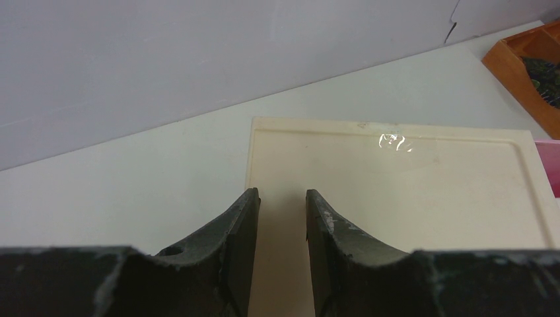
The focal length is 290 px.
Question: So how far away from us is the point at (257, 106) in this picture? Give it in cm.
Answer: I'd say 46.0 cm.

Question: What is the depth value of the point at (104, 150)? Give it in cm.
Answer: Approximately 41.8 cm.

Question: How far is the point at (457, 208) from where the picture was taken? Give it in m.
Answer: Approximately 0.151 m.

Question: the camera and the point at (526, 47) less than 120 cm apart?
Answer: yes

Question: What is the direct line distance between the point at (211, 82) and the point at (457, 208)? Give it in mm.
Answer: Somewhere around 342 mm.

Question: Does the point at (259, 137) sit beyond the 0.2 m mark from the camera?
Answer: no

